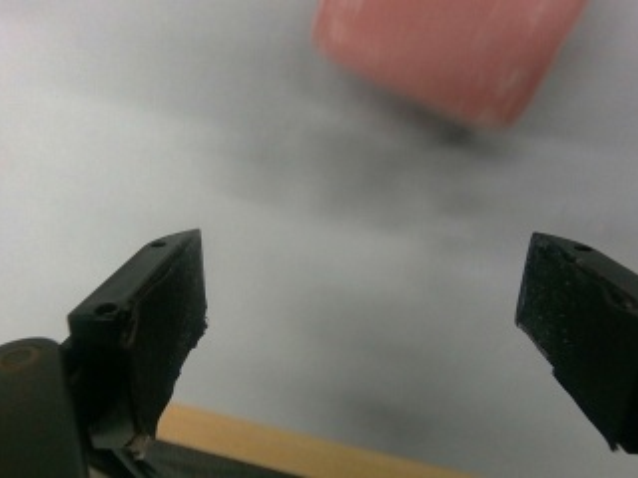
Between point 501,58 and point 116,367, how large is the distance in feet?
0.308

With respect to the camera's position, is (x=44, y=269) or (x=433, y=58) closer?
(x=433, y=58)

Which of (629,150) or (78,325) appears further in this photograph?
(629,150)

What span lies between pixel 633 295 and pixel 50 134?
0.167 m

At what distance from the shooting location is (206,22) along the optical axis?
0.412 ft

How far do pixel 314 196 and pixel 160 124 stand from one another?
2.15 inches

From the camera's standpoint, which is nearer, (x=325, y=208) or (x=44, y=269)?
(x=325, y=208)

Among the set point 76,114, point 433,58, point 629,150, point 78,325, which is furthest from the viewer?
point 76,114

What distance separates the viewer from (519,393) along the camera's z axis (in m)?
0.155

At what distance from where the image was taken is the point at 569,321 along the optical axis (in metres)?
0.082

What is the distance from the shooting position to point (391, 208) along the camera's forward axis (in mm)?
137

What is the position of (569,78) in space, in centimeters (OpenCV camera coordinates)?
(6.8, -4.3, 11.6)

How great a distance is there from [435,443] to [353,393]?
38 millimetres

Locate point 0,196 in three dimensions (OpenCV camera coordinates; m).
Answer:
(-0.117, -0.016, 0.159)

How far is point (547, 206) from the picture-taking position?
0.130m

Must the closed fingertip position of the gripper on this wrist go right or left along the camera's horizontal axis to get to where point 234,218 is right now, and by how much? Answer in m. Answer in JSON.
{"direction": "left", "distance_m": 0.037}

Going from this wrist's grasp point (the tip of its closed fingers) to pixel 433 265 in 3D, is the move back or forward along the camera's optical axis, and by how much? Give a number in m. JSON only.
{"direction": "forward", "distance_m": 0.030}

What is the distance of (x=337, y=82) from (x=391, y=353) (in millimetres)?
95

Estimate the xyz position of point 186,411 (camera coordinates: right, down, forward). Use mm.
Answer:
(-56, 73, 184)

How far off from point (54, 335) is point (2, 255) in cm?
3.8

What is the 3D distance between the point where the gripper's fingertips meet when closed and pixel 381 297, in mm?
42

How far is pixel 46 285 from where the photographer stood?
0.171 metres

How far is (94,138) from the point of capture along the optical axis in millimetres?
144

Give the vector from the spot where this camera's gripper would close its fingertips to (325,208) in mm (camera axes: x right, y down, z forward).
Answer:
(-6, -16, 28)

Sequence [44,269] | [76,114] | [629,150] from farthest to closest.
[44,269], [76,114], [629,150]

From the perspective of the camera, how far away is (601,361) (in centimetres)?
7.3

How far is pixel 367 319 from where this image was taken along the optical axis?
0.504ft
